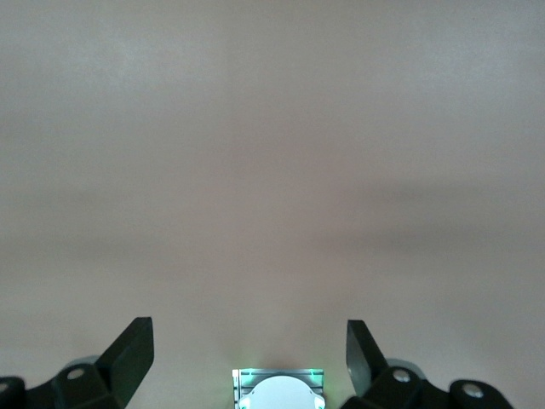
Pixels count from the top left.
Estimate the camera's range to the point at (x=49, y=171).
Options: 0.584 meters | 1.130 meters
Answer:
0.584 meters
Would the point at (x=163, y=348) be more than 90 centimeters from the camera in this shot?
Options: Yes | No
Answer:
No
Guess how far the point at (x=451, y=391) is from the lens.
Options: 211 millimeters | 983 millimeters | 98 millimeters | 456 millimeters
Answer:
98 millimeters
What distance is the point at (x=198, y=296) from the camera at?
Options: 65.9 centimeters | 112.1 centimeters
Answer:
65.9 centimeters
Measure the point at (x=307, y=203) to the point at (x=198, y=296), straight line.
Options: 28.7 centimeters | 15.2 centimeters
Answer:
28.7 centimeters
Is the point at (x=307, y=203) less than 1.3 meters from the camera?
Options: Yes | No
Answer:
Yes
